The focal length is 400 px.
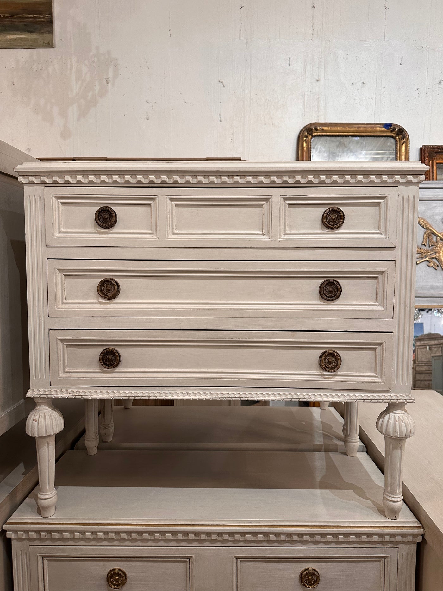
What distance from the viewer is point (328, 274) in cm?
101

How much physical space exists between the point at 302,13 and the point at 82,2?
1010mm

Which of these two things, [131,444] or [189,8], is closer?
[131,444]

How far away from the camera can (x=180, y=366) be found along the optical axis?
3.42 feet

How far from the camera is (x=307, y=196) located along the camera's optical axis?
997 millimetres

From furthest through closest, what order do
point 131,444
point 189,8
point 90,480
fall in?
point 189,8
point 131,444
point 90,480

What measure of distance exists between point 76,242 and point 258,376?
0.58 metres

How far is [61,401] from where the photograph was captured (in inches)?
68.7

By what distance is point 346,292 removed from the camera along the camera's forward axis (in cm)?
102

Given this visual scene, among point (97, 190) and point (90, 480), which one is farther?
point (90, 480)

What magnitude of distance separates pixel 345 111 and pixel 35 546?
6.69ft

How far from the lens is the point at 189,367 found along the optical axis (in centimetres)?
104

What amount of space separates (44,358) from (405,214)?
38.9 inches

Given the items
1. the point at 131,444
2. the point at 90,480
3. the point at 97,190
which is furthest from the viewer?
the point at 131,444

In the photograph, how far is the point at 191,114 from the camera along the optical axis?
1.87m

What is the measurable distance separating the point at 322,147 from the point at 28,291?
1465 millimetres

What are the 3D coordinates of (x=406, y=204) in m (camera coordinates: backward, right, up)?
(-0.98, 0.46, 0.22)

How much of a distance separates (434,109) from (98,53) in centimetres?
160

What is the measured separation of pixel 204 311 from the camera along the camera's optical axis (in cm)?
102

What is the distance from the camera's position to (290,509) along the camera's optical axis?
1089 millimetres

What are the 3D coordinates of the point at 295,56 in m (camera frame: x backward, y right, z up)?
(-1.84, 0.34, 1.11)

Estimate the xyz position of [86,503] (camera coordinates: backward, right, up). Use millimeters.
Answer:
(-1120, -380, -588)

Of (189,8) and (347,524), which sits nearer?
(347,524)
